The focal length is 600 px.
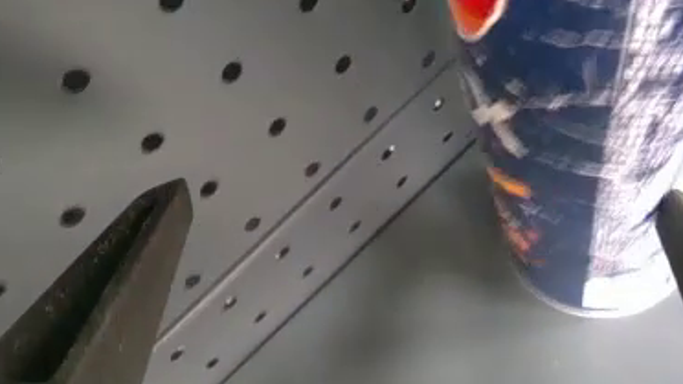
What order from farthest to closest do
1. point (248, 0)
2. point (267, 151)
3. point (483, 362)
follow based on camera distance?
point (483, 362) > point (267, 151) > point (248, 0)

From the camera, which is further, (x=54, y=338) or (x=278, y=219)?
(x=278, y=219)

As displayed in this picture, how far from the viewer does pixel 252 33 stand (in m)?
0.14

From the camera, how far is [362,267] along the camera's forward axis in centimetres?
23.2

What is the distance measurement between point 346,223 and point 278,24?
0.09 meters

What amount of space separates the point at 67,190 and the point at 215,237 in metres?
0.05

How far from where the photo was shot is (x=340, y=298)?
0.23 meters

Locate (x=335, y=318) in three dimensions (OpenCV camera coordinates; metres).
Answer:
(-0.002, 0.049, 0.227)

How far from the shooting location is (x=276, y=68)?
150 mm

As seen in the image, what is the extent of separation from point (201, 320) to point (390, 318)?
0.07m

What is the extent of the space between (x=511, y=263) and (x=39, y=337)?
0.557 feet

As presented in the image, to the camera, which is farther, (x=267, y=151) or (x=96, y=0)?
(x=267, y=151)

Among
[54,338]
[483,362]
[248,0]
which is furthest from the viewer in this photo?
[483,362]

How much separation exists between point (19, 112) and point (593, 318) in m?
0.18

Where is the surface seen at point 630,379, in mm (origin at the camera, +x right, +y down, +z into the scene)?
(98, 64, 193)

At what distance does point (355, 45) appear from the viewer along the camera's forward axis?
6.41 inches

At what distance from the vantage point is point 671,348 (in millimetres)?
194

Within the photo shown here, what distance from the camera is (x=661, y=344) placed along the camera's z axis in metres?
0.20

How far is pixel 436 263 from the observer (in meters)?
0.23

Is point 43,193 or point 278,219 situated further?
point 278,219

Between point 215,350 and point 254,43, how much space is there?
0.379ft

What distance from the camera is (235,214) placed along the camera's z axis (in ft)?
0.57

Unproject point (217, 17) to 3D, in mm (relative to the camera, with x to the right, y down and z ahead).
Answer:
(-26, -36, 131)
